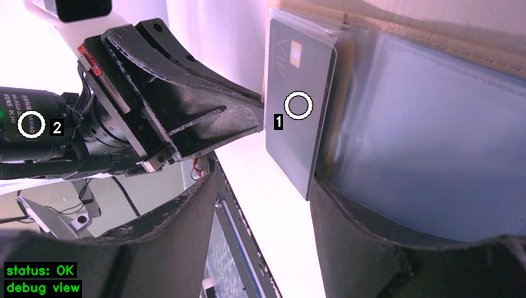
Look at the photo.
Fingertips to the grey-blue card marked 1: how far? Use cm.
4.5 cm
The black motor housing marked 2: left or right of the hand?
left
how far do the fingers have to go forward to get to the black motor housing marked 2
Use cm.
5.6 cm
